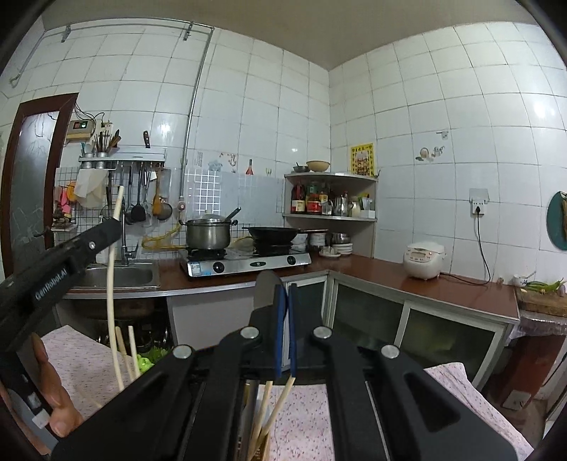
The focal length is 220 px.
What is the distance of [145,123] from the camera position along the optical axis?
43.41 inches

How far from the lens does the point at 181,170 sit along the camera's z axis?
1.29m

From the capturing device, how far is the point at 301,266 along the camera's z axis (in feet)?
4.31

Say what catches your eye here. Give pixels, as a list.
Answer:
- metal blade (267, 294)

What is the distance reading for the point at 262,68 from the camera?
1526mm

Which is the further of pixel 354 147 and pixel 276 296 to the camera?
pixel 354 147

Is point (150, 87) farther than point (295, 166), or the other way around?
point (295, 166)

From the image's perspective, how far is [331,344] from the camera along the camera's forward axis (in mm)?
71

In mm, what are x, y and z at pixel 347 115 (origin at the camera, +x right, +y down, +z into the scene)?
(608, -1133, 1834)

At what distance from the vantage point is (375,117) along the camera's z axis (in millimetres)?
1575

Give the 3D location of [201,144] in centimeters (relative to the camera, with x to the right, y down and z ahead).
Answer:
(-57.4, -61.1, 134.5)

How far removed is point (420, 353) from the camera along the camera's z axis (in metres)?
0.80

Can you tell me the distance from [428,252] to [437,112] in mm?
1042

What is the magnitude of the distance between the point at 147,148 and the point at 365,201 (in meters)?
1.63

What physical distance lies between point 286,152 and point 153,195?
1.11 metres

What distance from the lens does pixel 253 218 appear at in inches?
64.85

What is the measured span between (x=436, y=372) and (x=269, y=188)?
1.60m

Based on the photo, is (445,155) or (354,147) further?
(354,147)
